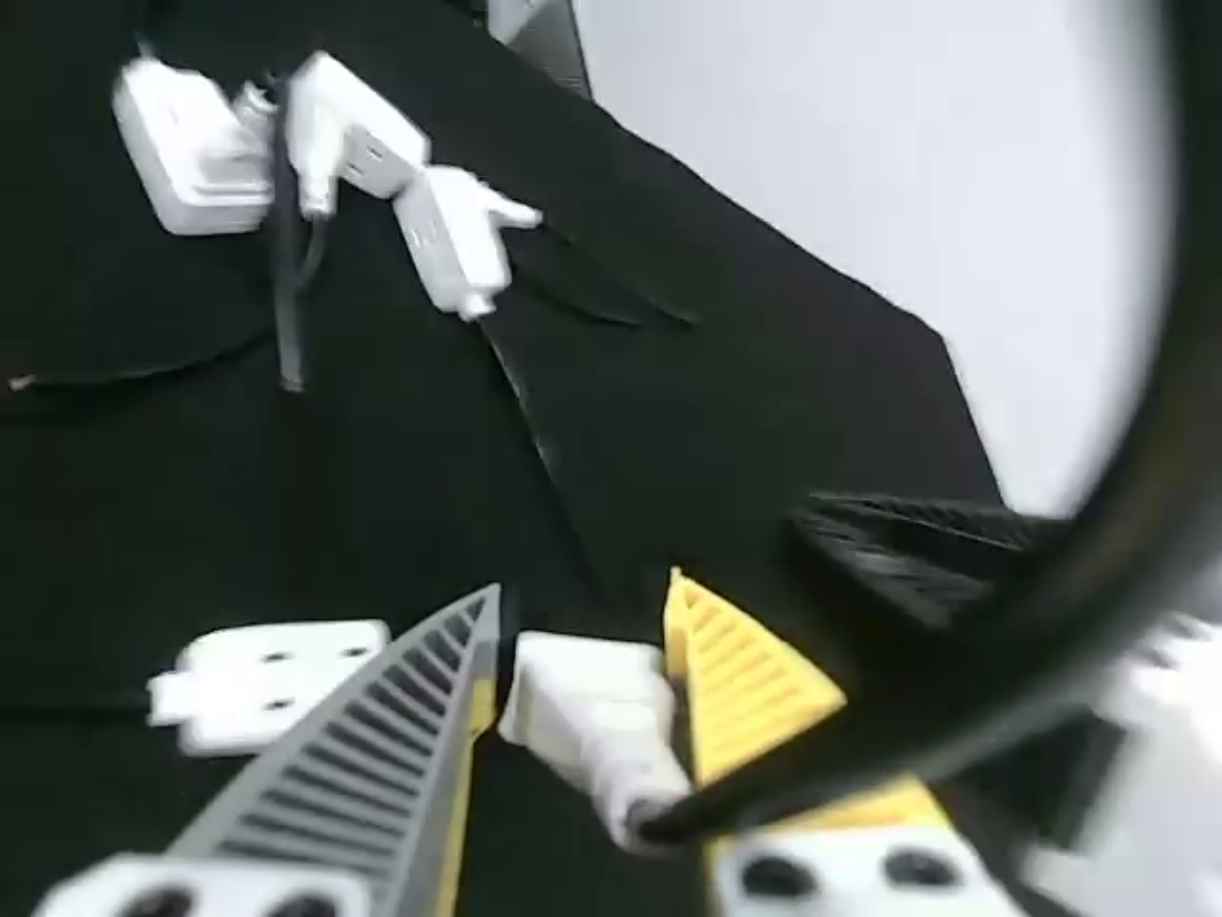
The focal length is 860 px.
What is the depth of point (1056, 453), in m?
0.714
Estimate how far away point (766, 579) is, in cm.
39.1
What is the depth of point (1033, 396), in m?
0.733
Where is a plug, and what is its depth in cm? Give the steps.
Position in the image: (451, 214)
Opposite edges: (393, 207), (508, 271)
Span in the image = √((508 − 393)² + (271 − 207)²) = 132 px
Physical span ≈ 4.9 cm
Distance = focal length × physical span ÷ span in the image = 860 × 4.9 ÷ 132 = 31.9 cm
